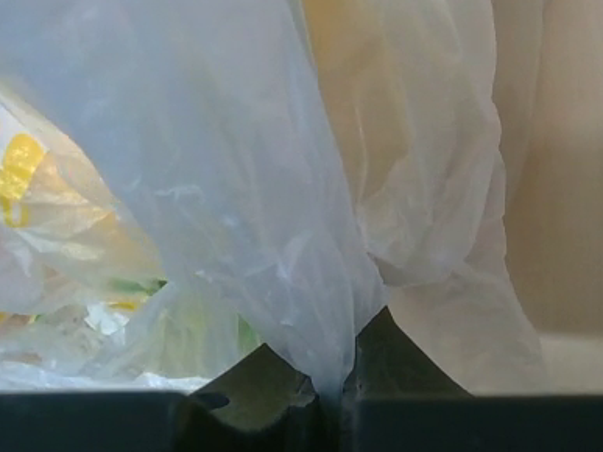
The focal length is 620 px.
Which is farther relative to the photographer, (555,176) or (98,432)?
(555,176)

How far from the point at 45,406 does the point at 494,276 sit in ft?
0.52

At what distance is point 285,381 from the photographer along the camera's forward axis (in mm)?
84

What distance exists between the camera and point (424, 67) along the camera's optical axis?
0.16 metres

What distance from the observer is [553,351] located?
0.18 m

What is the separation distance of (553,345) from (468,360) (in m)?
0.03

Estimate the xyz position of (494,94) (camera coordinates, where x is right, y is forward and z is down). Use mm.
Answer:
(56, 172, -38)

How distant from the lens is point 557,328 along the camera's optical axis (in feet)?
0.59

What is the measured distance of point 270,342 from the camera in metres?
0.10

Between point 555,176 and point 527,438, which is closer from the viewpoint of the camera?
point 527,438

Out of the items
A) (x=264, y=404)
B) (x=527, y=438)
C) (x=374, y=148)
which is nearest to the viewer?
(x=527, y=438)

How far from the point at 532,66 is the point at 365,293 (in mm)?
93

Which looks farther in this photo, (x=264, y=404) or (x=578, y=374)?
(x=578, y=374)

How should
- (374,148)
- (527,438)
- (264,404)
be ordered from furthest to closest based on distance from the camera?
(374,148), (264,404), (527,438)

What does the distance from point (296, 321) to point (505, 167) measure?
102 millimetres

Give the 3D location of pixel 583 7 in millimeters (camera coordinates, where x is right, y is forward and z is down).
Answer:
(78, 161, -61)

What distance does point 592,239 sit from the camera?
0.559ft

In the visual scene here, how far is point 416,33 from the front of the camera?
164mm

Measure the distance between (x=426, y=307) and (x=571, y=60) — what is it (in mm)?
81

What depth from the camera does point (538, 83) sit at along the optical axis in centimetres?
17.2

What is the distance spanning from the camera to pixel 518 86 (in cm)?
17.1

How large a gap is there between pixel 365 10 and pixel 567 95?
0.206 ft

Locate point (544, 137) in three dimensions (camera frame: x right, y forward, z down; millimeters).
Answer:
(71, 174, -26)
